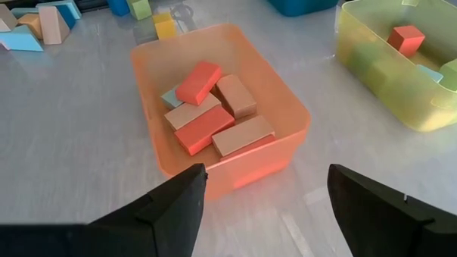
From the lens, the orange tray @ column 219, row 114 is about 27 cm away.
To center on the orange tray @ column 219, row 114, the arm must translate left.
